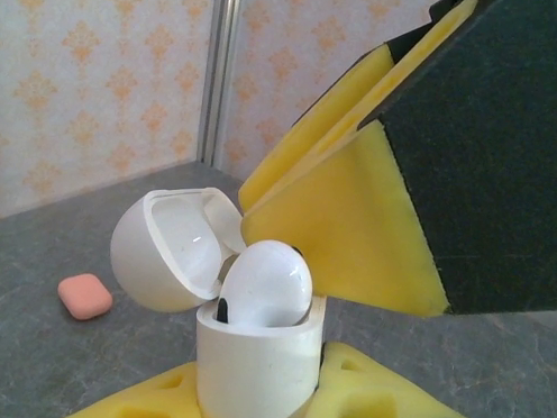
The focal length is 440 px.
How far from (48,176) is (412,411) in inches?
26.36

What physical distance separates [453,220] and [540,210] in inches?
0.54

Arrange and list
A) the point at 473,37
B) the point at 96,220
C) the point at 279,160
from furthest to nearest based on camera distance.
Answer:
1. the point at 96,220
2. the point at 279,160
3. the point at 473,37

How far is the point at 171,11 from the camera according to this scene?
70.1 centimetres

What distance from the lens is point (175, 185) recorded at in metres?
0.756

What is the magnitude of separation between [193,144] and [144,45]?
0.237 meters

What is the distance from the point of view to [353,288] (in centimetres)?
8.2

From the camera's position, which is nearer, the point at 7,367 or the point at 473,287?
the point at 473,287

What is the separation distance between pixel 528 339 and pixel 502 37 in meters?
0.608

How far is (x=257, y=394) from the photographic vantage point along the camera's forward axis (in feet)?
0.213

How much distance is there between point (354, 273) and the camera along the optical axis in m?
0.081

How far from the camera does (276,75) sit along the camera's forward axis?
30.78 inches

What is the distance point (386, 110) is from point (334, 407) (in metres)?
0.045

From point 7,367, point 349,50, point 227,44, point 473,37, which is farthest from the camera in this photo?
point 227,44

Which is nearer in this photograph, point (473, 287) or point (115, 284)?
point (473, 287)

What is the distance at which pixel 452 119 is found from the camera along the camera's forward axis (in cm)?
6.8

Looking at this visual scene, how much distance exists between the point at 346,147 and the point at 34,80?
0.608 metres

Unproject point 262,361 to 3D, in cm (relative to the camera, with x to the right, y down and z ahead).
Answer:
(-0.2, 2.2, 6.4)

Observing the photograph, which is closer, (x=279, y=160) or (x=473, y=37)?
(x=473, y=37)

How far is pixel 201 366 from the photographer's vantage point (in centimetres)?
6.9

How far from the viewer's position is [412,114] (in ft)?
0.223

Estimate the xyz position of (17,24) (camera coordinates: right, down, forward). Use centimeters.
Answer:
(-31.6, -22.4, 51.3)

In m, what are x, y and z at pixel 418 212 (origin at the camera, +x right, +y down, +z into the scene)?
(0.022, 0.001, 0.071)
